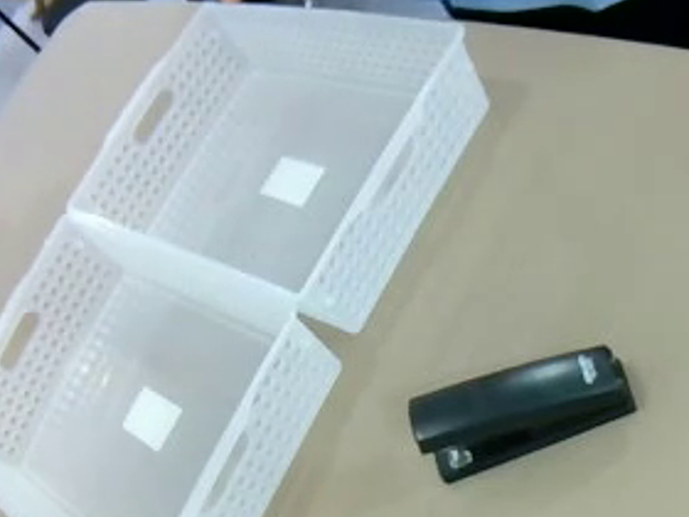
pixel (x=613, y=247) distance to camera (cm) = 52
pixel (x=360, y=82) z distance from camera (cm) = 69
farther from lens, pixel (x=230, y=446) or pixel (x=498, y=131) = pixel (x=498, y=131)
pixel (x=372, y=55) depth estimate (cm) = 65
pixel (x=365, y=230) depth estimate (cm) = 55
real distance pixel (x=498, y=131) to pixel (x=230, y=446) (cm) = 28
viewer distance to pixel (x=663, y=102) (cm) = 55
